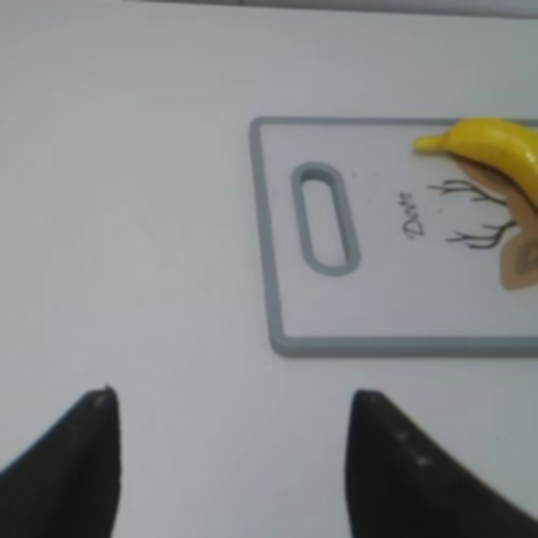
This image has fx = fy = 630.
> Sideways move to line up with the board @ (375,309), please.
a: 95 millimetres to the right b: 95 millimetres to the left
a
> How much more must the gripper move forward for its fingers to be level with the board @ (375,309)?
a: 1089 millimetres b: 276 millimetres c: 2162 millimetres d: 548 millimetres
b
